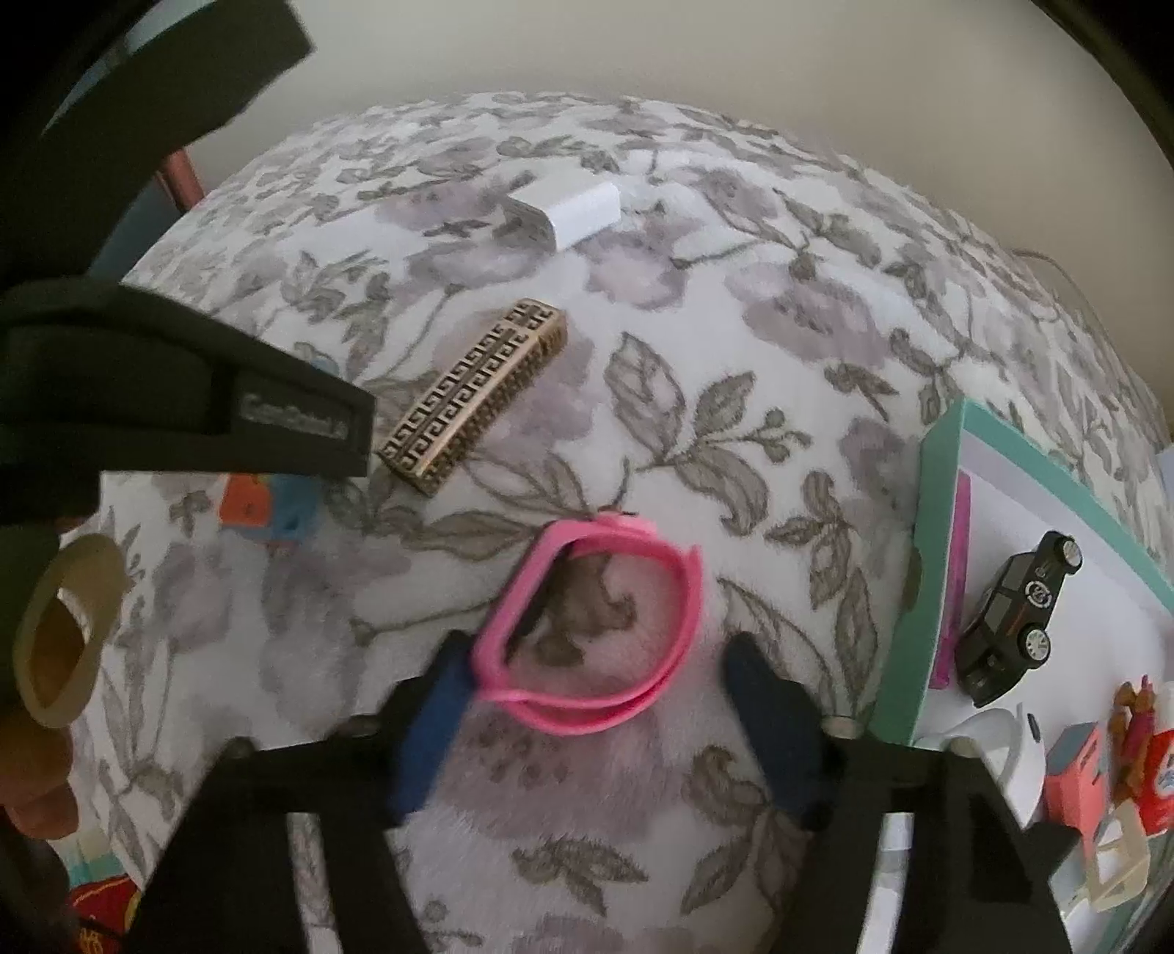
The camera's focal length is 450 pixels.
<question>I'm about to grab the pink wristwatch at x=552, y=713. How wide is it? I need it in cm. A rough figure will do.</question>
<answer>5 centimeters</answer>
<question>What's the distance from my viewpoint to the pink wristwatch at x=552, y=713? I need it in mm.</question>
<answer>115 millimeters</answer>
